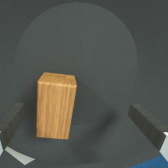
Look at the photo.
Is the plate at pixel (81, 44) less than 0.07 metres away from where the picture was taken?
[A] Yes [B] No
[B]
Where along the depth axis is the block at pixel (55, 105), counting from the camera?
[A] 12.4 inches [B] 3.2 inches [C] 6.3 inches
[B]
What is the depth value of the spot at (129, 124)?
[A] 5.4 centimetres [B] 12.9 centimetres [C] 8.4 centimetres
[B]
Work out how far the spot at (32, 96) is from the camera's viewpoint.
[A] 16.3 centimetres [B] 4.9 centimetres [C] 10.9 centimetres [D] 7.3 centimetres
[C]
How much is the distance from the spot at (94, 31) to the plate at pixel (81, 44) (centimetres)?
1.4 centimetres.
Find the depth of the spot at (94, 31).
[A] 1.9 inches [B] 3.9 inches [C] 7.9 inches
[B]
